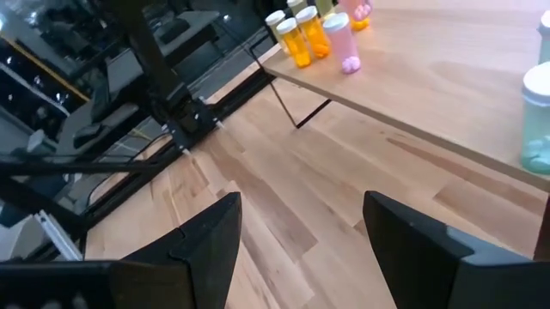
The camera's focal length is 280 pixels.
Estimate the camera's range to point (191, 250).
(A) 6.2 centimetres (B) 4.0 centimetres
A
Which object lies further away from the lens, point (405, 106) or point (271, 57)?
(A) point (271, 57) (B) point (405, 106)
A
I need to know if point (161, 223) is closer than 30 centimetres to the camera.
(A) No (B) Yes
A
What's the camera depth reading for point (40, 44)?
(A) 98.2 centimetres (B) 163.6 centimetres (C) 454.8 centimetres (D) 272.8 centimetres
D
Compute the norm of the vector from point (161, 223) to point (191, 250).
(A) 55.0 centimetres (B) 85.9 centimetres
A
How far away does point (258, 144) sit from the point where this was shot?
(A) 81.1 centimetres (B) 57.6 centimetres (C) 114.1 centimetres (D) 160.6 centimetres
B
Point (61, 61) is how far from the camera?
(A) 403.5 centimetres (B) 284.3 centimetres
B
